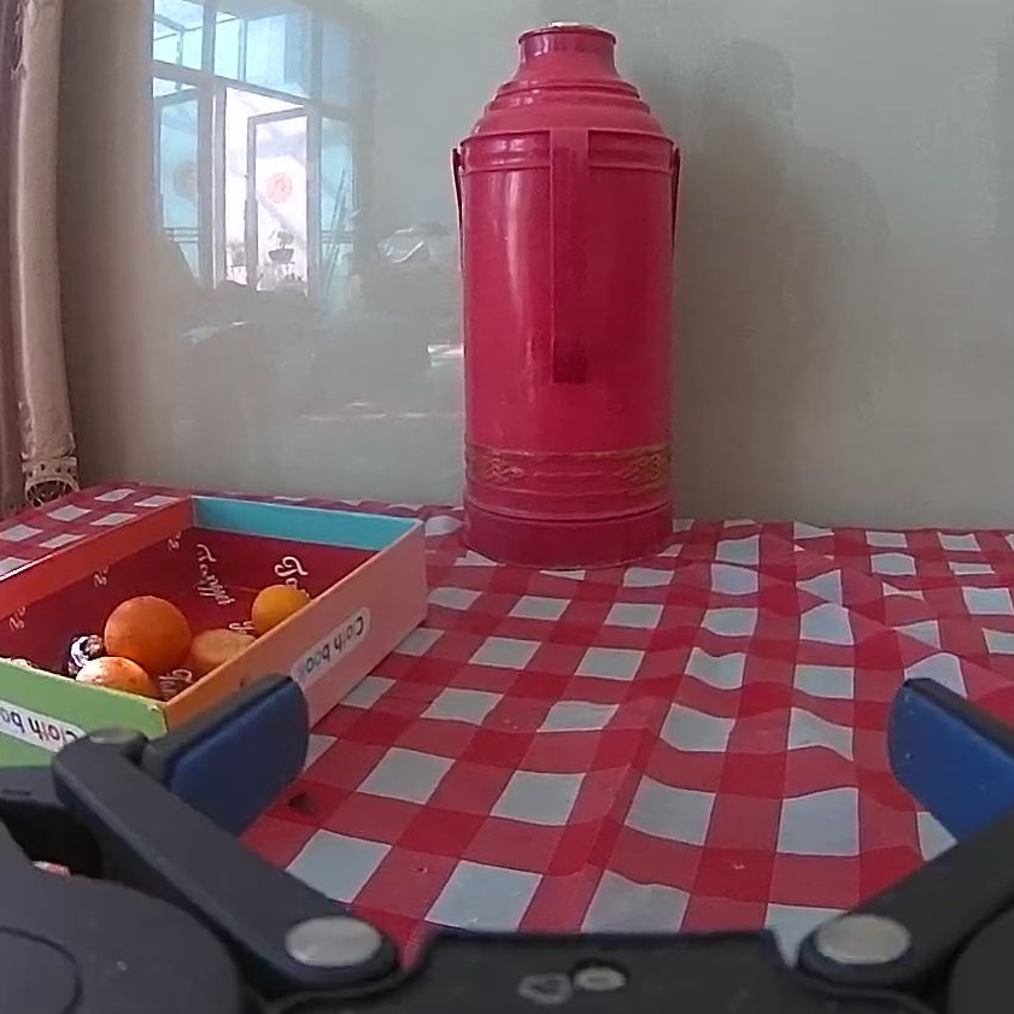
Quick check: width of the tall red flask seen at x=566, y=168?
14.0 cm
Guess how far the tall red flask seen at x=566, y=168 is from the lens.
50.3 cm
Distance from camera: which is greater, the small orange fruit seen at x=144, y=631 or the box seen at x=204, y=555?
the box
